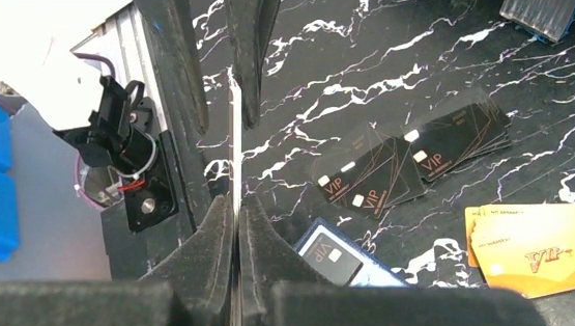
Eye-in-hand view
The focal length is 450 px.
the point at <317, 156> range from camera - 0.51m.
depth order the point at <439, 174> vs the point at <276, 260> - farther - The point at <439, 174>.
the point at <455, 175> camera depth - 0.45m.
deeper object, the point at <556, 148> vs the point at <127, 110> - The point at <127, 110>.
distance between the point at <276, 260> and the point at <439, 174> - 0.38m.
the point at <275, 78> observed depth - 0.58m.
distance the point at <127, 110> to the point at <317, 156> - 0.23m.
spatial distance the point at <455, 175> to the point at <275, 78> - 0.25m.
